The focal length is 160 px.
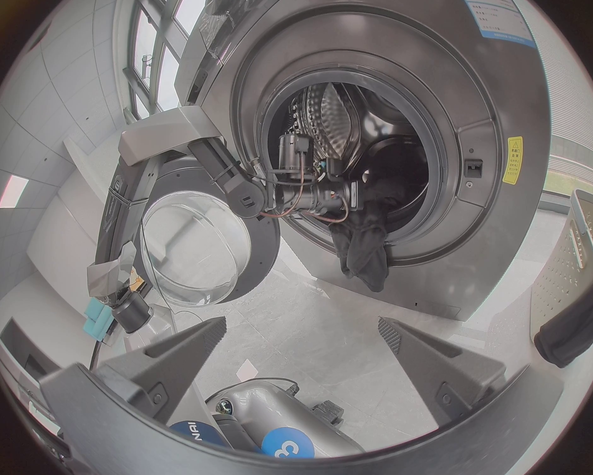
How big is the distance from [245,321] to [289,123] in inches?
30.20

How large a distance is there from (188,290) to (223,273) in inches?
5.29

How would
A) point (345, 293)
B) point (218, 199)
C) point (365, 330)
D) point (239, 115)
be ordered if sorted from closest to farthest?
1. point (239, 115)
2. point (218, 199)
3. point (365, 330)
4. point (345, 293)

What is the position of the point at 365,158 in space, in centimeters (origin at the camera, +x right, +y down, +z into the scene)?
(22.1, -25.3, 47.1)

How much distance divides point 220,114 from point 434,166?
37.3 cm

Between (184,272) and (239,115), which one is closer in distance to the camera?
(239,115)

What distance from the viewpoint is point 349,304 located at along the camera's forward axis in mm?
530

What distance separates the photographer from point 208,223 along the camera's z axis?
36.7cm

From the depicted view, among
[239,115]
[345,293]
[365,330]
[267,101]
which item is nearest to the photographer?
[267,101]

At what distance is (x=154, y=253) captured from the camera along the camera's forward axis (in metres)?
0.358

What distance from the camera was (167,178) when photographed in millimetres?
292

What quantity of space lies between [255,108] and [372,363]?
64.4 cm

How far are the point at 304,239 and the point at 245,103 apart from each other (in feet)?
1.236

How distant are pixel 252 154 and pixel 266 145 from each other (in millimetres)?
65

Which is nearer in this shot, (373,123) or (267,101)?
(267,101)

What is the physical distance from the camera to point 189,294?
43.0 cm

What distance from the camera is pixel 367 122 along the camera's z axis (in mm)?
367

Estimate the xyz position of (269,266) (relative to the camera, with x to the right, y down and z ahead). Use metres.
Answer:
(-0.081, 0.088, 0.485)

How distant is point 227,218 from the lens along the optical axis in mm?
376

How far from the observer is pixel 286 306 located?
645mm

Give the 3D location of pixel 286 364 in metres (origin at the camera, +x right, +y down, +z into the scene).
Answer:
(-0.034, 0.428, 0.471)

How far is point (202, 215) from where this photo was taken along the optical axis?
0.354 metres
